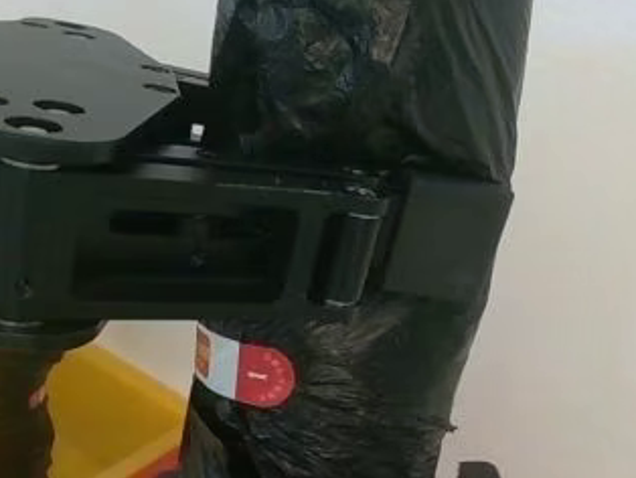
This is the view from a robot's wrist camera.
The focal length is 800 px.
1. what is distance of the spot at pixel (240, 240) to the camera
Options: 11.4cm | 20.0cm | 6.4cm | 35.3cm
11.4cm
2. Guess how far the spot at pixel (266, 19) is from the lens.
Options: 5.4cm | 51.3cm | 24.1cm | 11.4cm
11.4cm
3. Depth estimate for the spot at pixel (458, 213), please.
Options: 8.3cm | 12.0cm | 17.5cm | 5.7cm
12.0cm
